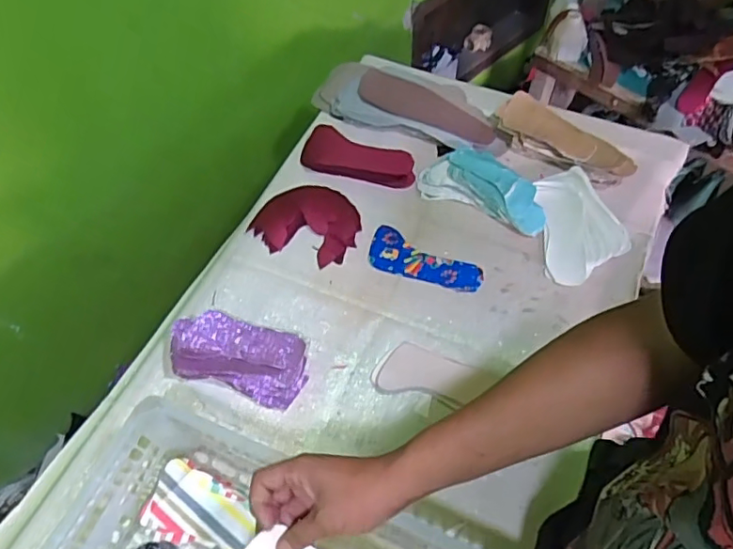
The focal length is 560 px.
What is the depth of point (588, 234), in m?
0.862
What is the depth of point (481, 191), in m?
0.895
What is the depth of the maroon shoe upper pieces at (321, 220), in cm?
90.1
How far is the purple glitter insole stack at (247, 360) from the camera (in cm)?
76.4
